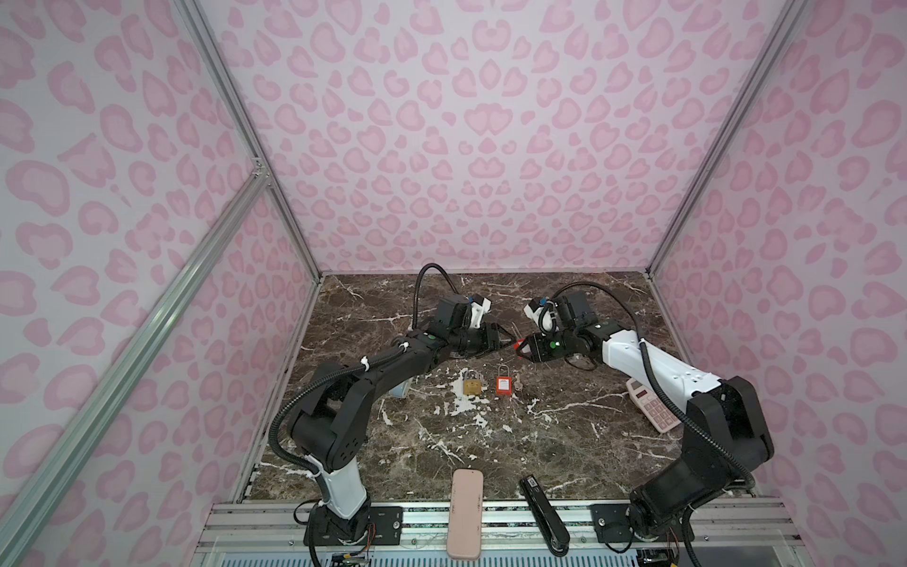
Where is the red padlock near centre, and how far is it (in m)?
(504, 383), 0.941 m
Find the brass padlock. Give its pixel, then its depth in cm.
(471, 384), 94.6 cm
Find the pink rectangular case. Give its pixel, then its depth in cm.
(465, 522), 73.1 cm
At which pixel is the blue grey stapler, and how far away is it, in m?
(397, 392), 0.921 m
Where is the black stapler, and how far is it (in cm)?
(555, 529), 69.9 cm
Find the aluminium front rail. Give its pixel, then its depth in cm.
(731, 528), 74.6 cm
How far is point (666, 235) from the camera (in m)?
1.14
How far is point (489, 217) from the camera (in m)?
1.10
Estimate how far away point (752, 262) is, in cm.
85.8
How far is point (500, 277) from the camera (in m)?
1.22
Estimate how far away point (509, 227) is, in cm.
113.1
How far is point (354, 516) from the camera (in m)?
0.64
